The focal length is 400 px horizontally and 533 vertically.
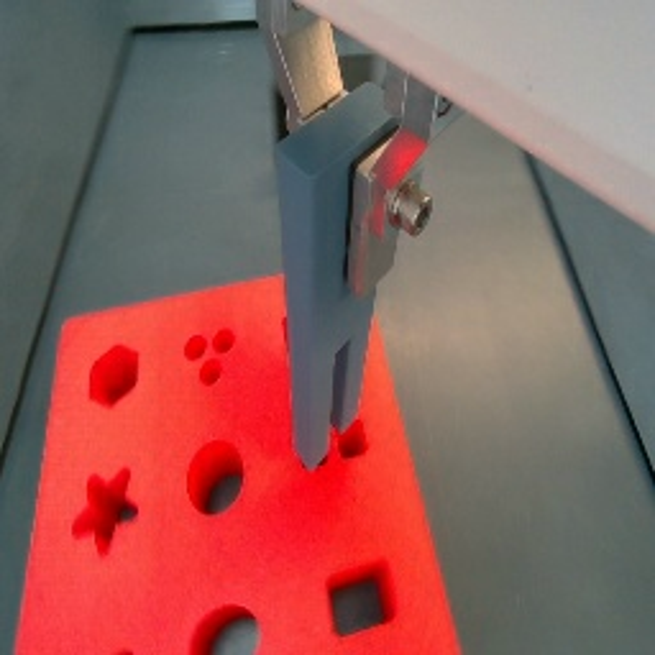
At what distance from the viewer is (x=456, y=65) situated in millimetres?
73

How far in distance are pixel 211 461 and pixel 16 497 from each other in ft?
0.498

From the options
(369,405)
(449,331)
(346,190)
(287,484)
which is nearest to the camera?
(346,190)

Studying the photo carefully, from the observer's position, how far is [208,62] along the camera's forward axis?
0.532 m

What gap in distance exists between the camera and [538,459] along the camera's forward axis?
0.305 metres

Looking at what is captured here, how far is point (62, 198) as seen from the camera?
0.403 meters

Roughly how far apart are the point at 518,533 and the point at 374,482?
0.389 feet

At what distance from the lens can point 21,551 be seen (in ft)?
0.904

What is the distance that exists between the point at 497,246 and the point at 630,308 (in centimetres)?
11.6

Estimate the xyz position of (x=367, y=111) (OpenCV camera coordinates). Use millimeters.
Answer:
(15, -51, 125)

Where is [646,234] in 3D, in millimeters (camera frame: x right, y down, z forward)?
(281, -62, 342)

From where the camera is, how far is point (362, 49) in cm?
54.3

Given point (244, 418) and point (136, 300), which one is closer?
point (244, 418)

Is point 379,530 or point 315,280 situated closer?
point 315,280

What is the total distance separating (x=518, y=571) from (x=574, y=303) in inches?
7.85

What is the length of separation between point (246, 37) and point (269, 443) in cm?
47.7

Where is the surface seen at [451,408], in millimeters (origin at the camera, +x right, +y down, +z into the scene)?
(106, 47, 323)

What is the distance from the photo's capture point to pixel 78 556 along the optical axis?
22.8 cm

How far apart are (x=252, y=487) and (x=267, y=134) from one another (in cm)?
33.1

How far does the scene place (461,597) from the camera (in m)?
0.265

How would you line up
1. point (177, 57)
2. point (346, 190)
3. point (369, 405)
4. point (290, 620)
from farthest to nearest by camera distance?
point (177, 57) > point (369, 405) > point (290, 620) > point (346, 190)

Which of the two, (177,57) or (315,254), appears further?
(177,57)

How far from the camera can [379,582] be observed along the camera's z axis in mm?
249
